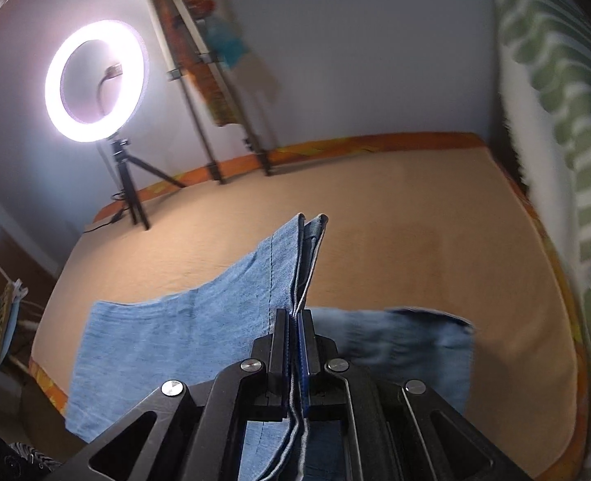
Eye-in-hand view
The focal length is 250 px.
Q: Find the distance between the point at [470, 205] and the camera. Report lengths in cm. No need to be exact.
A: About 30 cm.
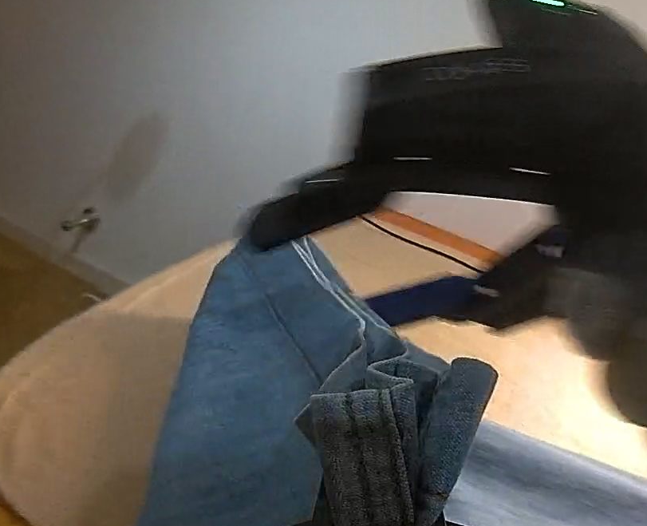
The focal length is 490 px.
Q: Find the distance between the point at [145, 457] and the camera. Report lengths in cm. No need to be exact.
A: About 19 cm.
